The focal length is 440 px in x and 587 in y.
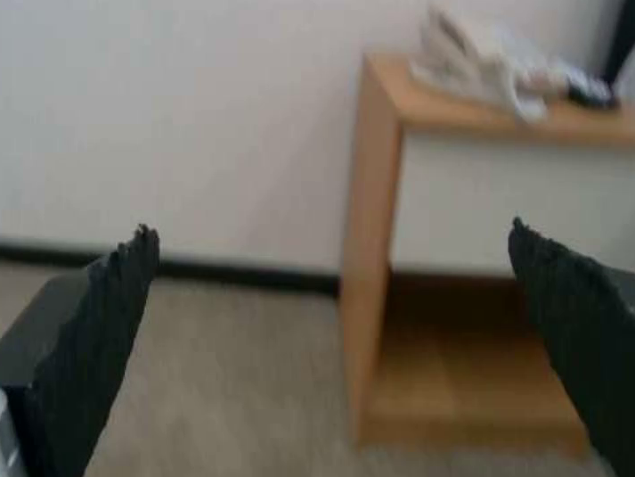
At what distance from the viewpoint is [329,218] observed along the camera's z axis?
95.9 cm

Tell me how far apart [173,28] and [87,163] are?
0.989 feet

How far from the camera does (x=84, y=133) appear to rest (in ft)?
2.897

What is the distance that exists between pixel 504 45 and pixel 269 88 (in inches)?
16.59

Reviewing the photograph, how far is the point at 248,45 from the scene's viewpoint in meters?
0.815

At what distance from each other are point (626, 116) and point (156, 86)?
0.785m

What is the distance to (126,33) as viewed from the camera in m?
0.806

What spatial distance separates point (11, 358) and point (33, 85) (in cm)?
96.4

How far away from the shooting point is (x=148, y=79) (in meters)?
0.840

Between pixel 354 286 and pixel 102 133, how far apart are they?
0.569m

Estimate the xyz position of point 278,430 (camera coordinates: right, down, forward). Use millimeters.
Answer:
(-67, 245, 737)

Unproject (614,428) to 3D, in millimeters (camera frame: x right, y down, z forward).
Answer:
(61, 29, 90)

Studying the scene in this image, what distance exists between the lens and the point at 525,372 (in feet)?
2.600

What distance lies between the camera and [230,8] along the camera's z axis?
0.790 metres

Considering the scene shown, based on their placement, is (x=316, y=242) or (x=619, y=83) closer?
(x=619, y=83)

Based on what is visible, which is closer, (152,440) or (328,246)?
(152,440)

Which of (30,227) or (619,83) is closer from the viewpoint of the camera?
(619,83)

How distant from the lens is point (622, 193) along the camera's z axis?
0.558 m

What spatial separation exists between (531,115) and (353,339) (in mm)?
400

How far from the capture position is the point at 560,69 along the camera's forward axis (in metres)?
0.652

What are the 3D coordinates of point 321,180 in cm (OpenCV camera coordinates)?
(0.7, -9.3, 92.3)
